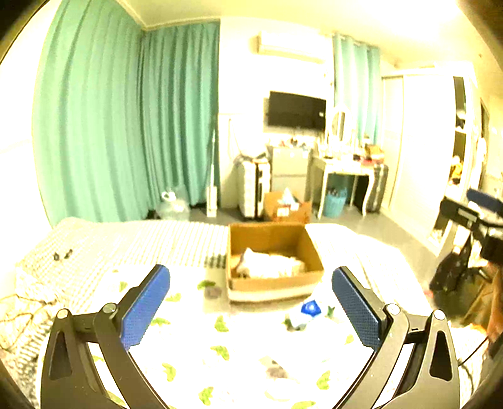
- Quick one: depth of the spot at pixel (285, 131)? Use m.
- 2.12 meters
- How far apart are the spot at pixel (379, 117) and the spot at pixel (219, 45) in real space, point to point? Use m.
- 2.31 meters
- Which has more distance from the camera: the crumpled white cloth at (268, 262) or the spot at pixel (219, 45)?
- The spot at pixel (219, 45)
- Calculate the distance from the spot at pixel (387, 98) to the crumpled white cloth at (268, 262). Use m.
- 2.93 meters
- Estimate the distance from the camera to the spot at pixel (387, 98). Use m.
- 1.86 meters
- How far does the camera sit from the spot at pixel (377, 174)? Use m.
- 2.03 meters
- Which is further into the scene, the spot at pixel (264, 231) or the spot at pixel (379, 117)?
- The spot at pixel (379, 117)
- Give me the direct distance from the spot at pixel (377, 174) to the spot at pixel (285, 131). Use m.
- 1.29 meters
